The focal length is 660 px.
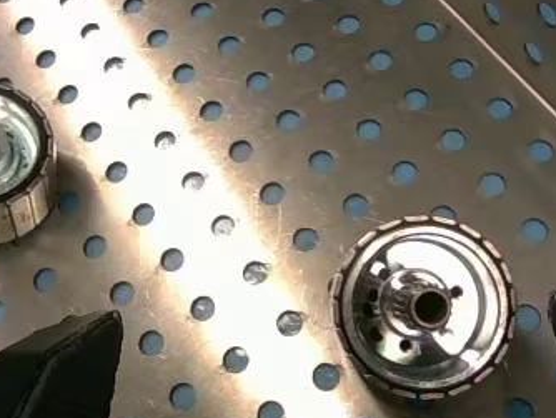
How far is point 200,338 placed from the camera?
0.145 meters

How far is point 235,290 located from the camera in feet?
0.489

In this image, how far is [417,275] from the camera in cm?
12.9

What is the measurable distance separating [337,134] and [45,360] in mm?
103

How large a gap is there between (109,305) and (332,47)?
0.087m

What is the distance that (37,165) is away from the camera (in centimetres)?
15.4

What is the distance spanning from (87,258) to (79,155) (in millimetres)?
29

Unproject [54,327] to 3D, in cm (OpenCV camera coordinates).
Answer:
(-3.2, 1.7, 9.2)

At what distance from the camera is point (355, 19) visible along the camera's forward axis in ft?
0.576

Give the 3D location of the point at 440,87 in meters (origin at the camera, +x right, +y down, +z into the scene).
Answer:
(0.041, -0.030, 0.164)

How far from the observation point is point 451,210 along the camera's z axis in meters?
0.150

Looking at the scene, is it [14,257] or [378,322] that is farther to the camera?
[14,257]

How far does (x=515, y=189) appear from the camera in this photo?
5.94 inches

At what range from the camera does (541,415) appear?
12.9 cm

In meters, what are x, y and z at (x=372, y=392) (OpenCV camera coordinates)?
(0.020, 0.039, 0.136)

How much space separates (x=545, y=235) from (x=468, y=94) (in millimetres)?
40

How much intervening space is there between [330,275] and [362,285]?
0.059 ft

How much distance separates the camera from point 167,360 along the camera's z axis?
14.5 centimetres

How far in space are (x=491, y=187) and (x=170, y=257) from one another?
77 millimetres

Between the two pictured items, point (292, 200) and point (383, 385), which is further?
point (292, 200)

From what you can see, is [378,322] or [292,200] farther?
[292,200]
